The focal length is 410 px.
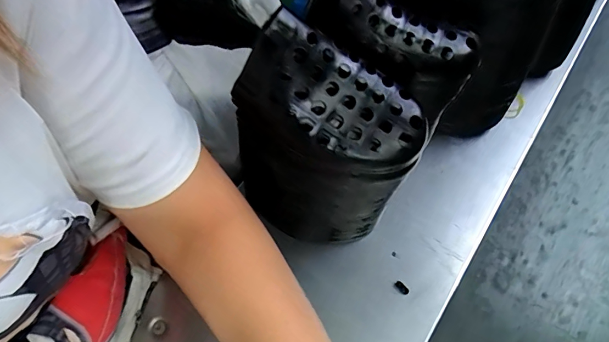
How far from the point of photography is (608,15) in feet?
1.881

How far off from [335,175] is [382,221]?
147mm

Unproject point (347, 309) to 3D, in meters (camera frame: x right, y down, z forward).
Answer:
(0.040, 0.130, 0.383)

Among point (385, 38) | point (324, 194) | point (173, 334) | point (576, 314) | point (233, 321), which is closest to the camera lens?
point (233, 321)

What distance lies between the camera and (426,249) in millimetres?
402

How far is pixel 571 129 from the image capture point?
0.487 m

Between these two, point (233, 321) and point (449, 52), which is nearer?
point (233, 321)

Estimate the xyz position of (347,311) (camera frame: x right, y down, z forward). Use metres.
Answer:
(0.041, 0.132, 0.382)

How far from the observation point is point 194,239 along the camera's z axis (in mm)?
267

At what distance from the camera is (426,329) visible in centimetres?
36.4

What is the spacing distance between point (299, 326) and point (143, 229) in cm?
12.2

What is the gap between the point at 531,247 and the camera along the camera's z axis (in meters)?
0.418

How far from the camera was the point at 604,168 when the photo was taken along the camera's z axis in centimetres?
45.7

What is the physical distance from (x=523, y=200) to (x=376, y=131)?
0.873 ft

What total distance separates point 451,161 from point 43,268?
38.2cm

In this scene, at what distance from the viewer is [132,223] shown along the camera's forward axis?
278 mm

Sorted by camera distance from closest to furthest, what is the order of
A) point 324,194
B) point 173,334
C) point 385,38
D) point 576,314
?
point 385,38 < point 324,194 < point 576,314 < point 173,334

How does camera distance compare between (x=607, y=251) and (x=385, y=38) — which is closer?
(x=385, y=38)

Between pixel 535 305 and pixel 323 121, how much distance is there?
292mm

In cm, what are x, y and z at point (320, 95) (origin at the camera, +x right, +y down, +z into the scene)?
(1.0, -4.9, 26.6)

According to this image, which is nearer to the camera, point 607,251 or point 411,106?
point 411,106

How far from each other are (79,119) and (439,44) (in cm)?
22.9

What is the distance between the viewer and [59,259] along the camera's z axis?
21.1cm
